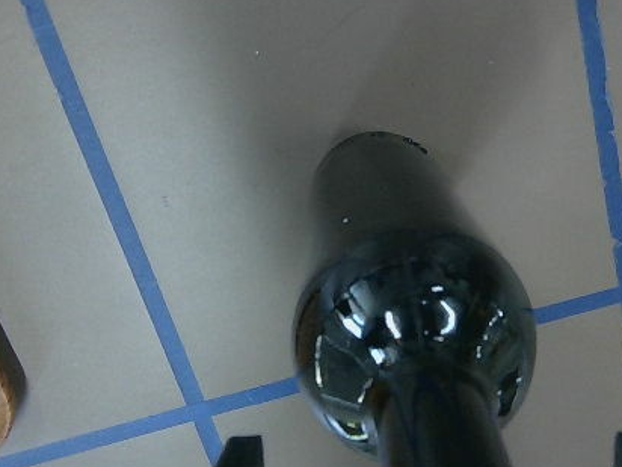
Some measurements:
Operator: I need to know which of pixel x=284, y=449 and pixel x=571, y=17 is farther from the camera.
1: pixel x=571, y=17
2: pixel x=284, y=449
Robot: 2
Operator: If you measured from the camera, would pixel x=341, y=142 or pixel x=420, y=238 be closer?
1: pixel x=420, y=238
2: pixel x=341, y=142
Robot: 1
Operator: In the actual world, pixel x=360, y=271 is how far from pixel x=420, y=238? Measure in centimetres.
Robot: 2.0 cm
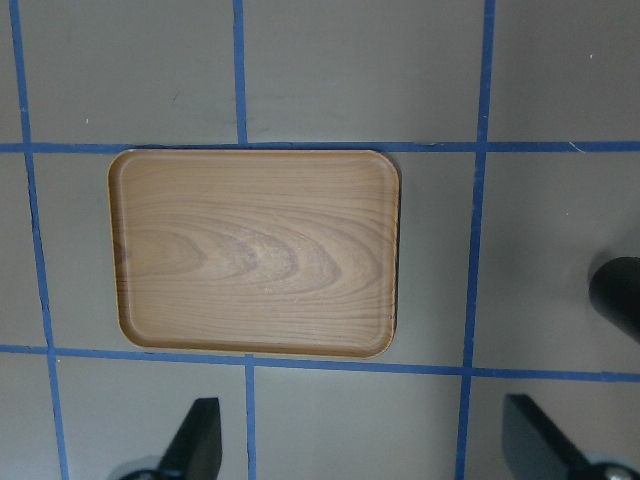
Operator: If you measured from the camera, would pixel x=620, y=83 or pixel x=81, y=464 be closer?
1: pixel x=620, y=83
2: pixel x=81, y=464
Robot: 1
Operator: In the actual world, pixel x=621, y=293 is how far from pixel x=595, y=231?
1: 4.7 cm
2: 7.6 cm
3: 12.3 cm
4: 19.9 cm
Robot: 2
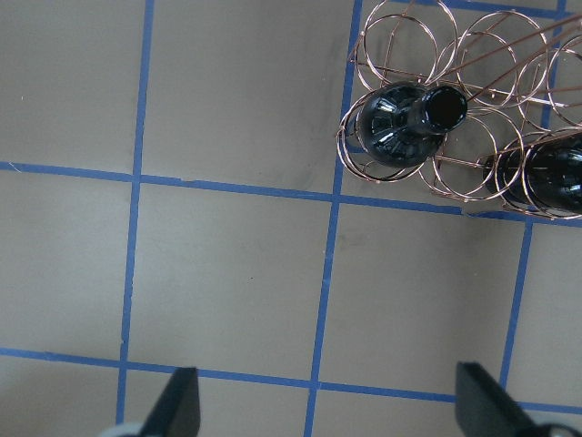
Operator: In the actual world, pixel x=18, y=84 is how far from pixel x=259, y=343?
1: 71.5 cm
2: 43.0 cm
3: 118.9 cm
4: 25.8 cm
Robot: 2
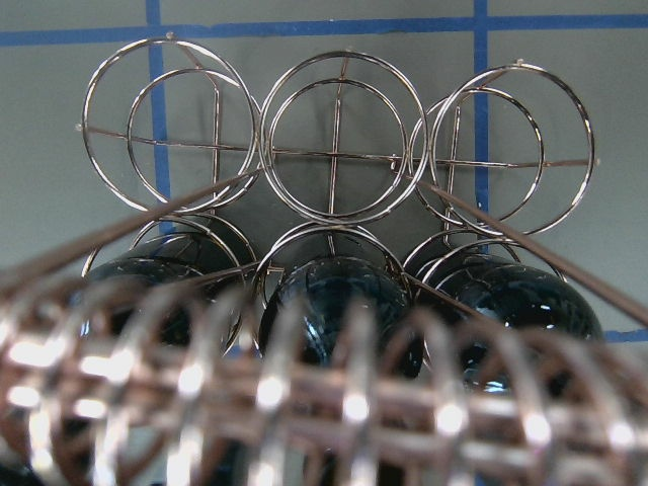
Operator: In the actual world, pixel x=343, y=442 is how far from pixel x=80, y=398?
1: 13.0 cm
2: 7.1 cm
3: 23.6 cm
Robot: 2
